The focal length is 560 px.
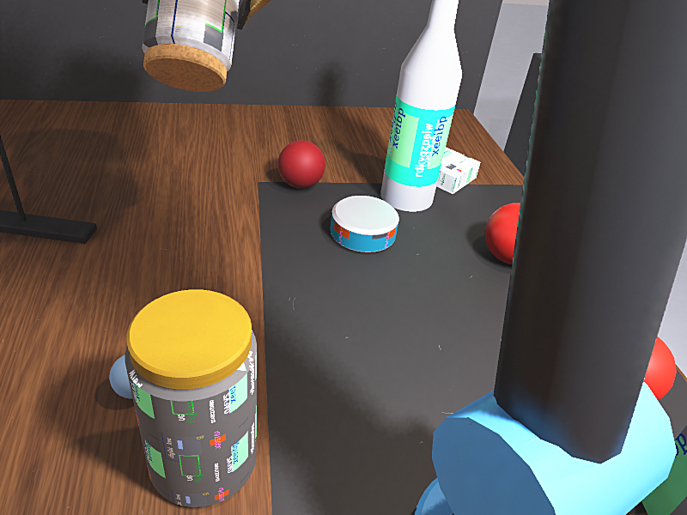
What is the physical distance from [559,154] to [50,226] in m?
0.612

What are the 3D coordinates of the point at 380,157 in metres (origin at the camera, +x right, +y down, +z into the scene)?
(0.060, -0.160, 0.898)

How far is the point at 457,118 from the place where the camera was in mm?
1047

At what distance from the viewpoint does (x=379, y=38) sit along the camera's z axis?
0.972m

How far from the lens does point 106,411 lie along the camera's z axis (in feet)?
1.593

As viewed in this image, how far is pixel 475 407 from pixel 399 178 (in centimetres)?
48.0

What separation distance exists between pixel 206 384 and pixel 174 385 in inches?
0.73

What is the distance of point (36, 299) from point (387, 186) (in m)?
0.450

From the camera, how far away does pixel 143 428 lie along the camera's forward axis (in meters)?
0.380

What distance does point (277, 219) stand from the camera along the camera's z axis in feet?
2.413

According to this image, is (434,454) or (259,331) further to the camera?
(259,331)

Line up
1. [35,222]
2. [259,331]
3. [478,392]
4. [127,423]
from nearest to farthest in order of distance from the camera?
[127,423] < [478,392] < [259,331] < [35,222]

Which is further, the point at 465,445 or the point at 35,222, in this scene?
the point at 35,222

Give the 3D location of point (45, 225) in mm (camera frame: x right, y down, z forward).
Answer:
(-350, -38, 659)

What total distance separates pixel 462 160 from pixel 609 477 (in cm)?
62.8

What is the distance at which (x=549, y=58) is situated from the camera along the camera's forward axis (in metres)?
0.221

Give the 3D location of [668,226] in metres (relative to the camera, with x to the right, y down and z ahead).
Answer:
(0.128, -0.012, 0.221)

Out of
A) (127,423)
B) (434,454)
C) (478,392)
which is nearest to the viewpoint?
(434,454)

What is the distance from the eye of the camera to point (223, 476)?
40.8cm

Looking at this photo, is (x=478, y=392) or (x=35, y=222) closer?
(x=478, y=392)

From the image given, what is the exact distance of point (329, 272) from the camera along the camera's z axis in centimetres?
66.1

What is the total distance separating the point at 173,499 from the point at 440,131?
515mm

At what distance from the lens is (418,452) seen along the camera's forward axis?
483mm
